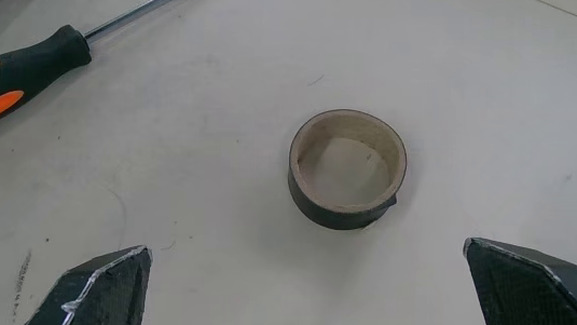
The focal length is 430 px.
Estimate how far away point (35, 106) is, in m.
0.206
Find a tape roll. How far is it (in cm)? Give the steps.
Location: (351, 124)
Edges: (326, 226), (363, 112)
Span in the image = sqrt((363 - 326)^2 + (226 - 112)^2) = 120 px
Real span: about 5.2 cm
Depth = focal length * real span / span in the image = 430 * 5.2 / 120 = 18.6 cm
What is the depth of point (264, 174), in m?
0.189
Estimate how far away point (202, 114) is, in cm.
20.2
